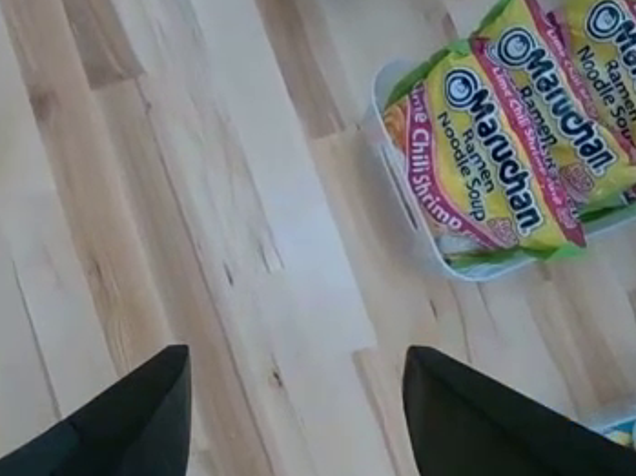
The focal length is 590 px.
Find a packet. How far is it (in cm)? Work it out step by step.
Pixel: (496, 206)
Edges: (426, 62), (517, 251)
Size in the image = sqrt((517 - 426)^2 + (251 - 62)^2) = 210 px
True size: about 11.9 cm
Distance = focal length * true size / size in the image = 590 * 11.9 / 210 = 33.4 cm
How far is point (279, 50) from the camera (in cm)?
42.1
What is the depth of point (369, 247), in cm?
41.0
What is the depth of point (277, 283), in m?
0.406
